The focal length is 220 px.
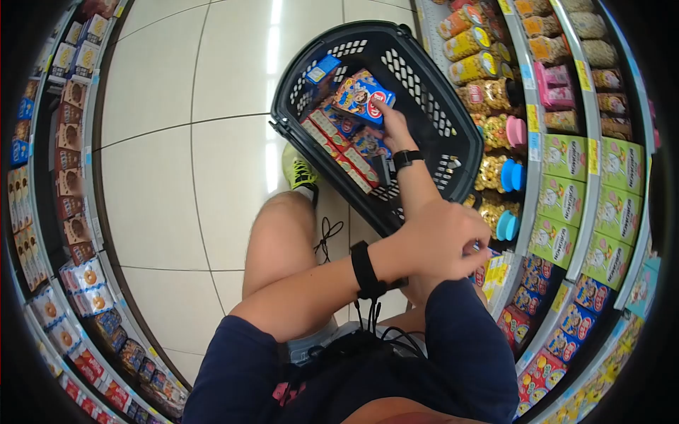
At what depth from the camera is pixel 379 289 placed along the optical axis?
23.1 cm

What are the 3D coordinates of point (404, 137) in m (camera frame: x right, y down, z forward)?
(0.141, -0.133, 0.415)

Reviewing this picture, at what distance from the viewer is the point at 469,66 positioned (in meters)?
0.545

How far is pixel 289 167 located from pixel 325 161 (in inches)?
13.91

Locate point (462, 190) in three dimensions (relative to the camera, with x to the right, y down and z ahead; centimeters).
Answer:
(32.4, -3.1, 48.2)

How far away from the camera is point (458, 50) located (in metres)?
0.576

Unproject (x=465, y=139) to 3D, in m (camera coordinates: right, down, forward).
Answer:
(0.342, -0.165, 0.479)

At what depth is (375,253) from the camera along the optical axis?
23.7 cm

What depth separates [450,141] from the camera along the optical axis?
533 mm

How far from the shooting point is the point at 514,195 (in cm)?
61.1

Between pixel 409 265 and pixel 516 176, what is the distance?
521mm

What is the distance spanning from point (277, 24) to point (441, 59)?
389.3cm

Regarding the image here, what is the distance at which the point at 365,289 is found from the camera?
0.742 ft

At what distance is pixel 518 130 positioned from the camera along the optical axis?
0.425 metres

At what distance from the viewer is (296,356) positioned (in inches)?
12.66

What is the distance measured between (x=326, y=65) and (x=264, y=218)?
0.351 metres
